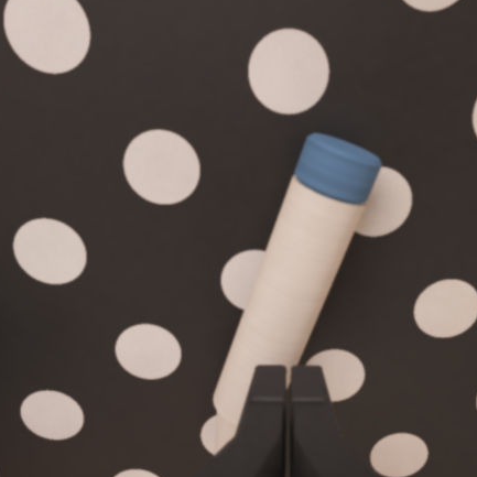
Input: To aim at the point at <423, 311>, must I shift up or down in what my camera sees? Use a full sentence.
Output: For the fingers to point right at the point at <423, 311>, the wrist-cam view says move up.
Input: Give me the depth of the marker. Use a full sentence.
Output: The marker has a depth from the camera of 11.6 cm.
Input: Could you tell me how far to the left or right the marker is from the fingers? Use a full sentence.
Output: Lining my fingers up with the marker takes a sideways move of 0.2 cm right.
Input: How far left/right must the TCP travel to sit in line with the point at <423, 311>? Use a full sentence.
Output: With respect to the gripper tips, the lateral displacement of the point at <423, 311> is 3.8 cm right.
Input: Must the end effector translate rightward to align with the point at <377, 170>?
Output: Yes.
